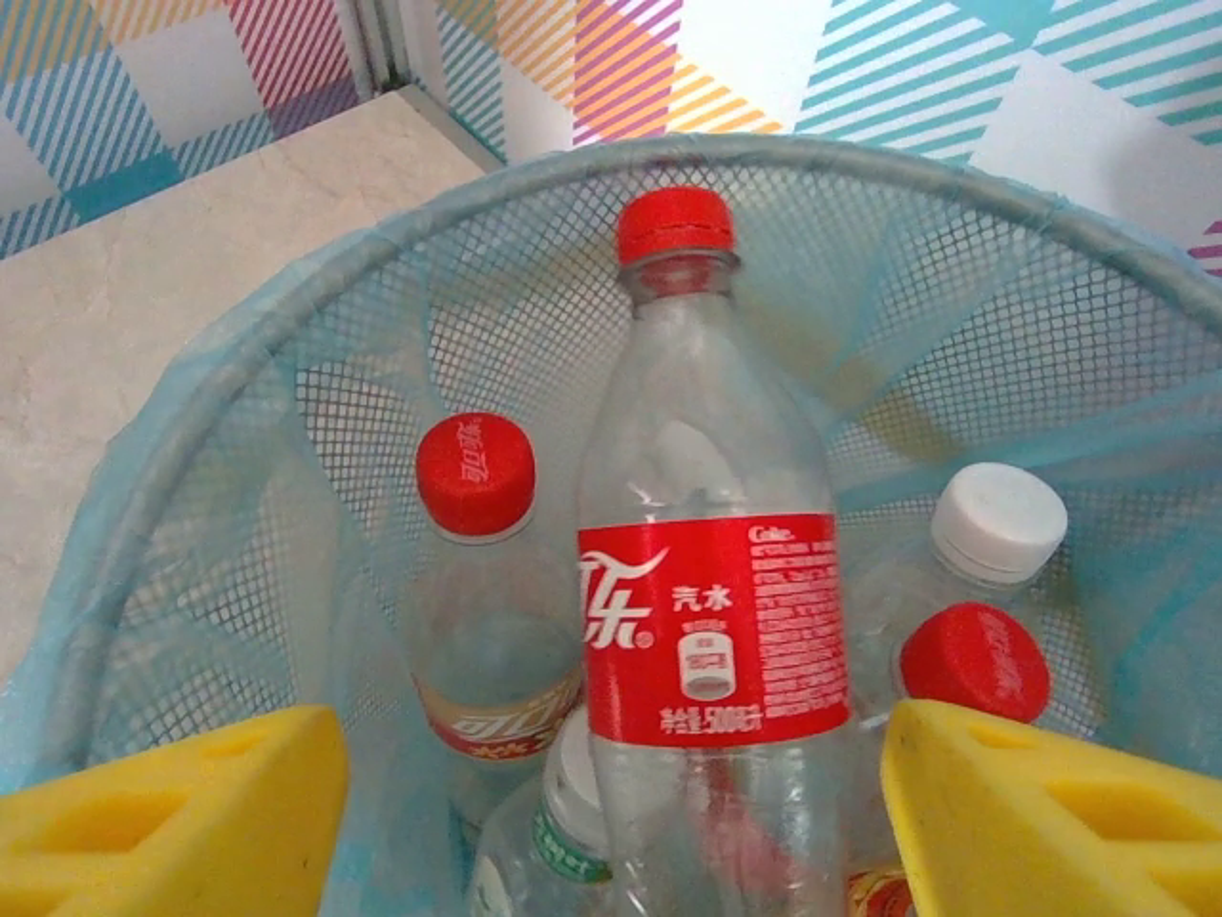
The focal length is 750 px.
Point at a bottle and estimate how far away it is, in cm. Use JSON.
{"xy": [707, 520], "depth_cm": 15.8}
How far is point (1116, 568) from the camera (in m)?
0.21
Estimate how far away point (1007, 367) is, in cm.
20.6
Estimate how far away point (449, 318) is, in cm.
18.0
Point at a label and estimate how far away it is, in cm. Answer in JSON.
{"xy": [715, 635], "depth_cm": 15.2}
